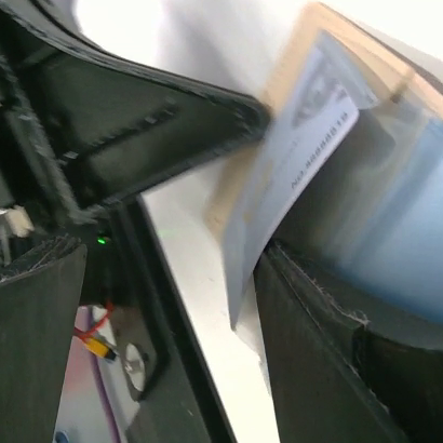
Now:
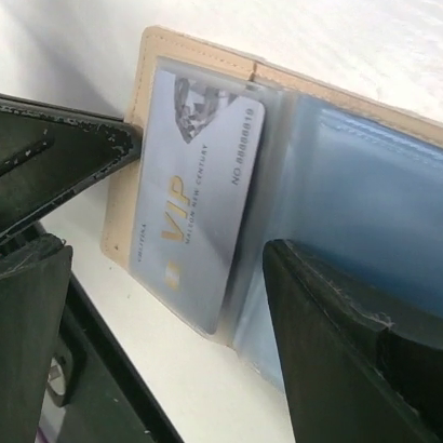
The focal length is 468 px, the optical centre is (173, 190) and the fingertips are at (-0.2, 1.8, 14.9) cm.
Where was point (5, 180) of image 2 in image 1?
[125, 146]
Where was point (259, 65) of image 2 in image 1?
[415, 73]
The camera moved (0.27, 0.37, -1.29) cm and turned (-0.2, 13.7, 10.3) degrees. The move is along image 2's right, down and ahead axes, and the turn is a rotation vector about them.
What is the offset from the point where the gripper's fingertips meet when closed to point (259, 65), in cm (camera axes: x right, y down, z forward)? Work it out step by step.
Match in image 1: (415, 73)
Lens distortion: too large to triangulate
Estimated depth: about 14.9 cm
Right of the camera = (x - centre x) * depth / focal length = (259 - 173) * 14.9 / 468 = 2.7 cm
Down from the camera = (y - centre y) * depth / focal length = (65 - 190) * 14.9 / 468 = -4.0 cm
From the fingertips = (right, down, depth) - fingertips = (2.7, -4.0, 14.9) - (-0.2, 1.8, 14.9) = (2.9, -5.8, 0.0) cm
Between the fingers? no
